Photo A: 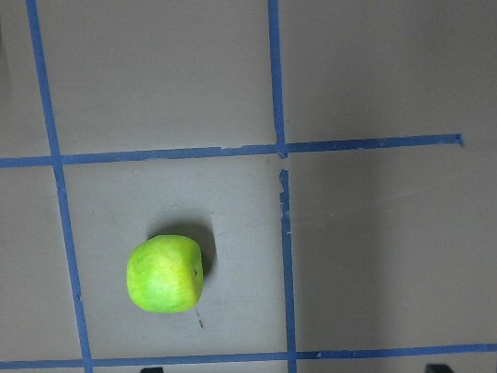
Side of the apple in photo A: left.
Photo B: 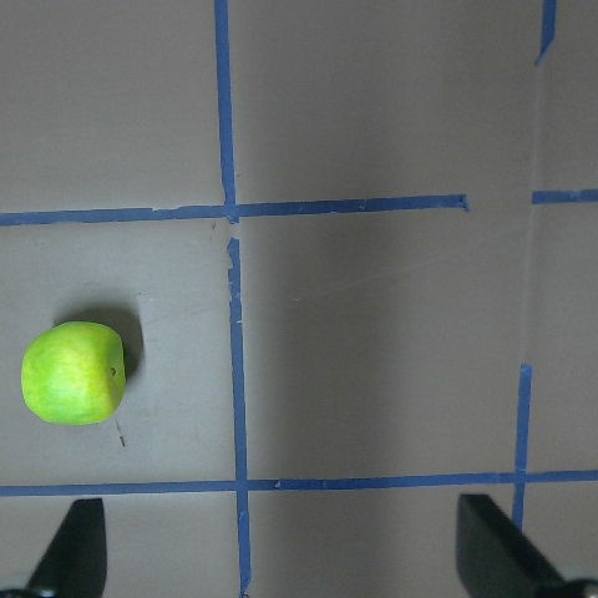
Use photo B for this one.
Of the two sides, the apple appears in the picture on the left.
